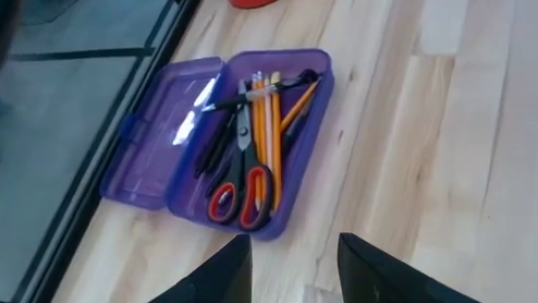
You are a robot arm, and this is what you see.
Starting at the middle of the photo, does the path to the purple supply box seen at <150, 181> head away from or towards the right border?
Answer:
away from
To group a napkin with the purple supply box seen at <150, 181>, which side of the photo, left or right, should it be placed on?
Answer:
left
